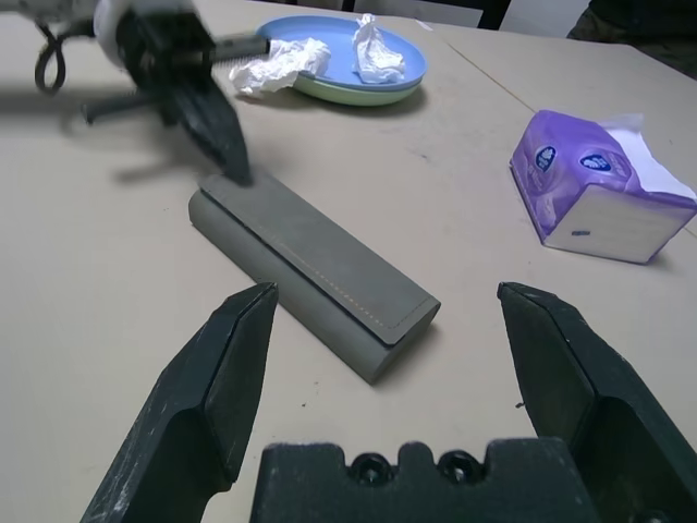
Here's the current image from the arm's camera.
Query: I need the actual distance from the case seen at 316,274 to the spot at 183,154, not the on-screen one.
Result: 164 millimeters.
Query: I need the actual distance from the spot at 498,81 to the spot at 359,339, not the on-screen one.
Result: 544 millimeters.
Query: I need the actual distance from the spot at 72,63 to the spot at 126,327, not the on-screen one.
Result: 303 millimeters.
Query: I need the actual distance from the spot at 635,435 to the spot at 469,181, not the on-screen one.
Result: 334 millimeters.
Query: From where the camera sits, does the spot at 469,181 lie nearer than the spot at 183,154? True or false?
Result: False.
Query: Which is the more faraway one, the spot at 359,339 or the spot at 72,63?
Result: The spot at 72,63.
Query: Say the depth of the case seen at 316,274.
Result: 225 millimeters.
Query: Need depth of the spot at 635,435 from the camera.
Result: 72 millimeters.
